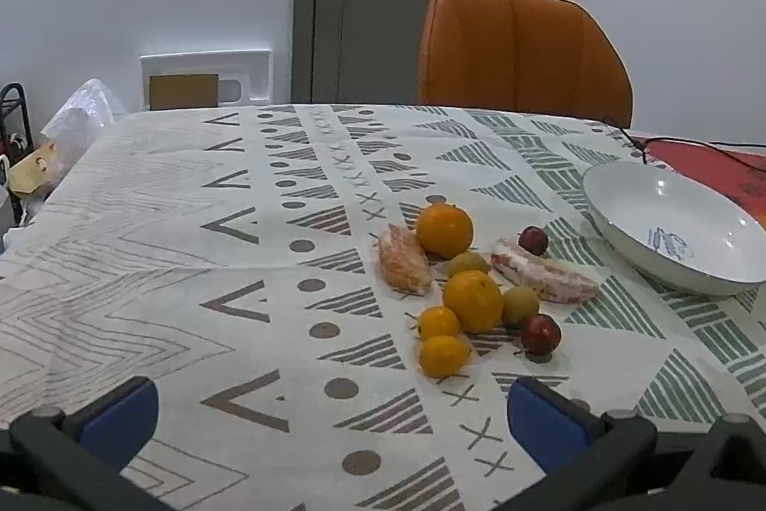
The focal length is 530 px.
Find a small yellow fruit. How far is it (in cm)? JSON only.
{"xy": [441, 356], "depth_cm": 28.2}
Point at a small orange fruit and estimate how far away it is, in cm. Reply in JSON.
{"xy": [441, 231], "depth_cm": 37.1}
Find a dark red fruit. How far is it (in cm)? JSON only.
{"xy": [533, 237], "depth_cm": 38.6}
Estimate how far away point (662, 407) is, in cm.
26.4
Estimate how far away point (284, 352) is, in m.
0.296
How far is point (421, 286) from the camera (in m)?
0.346
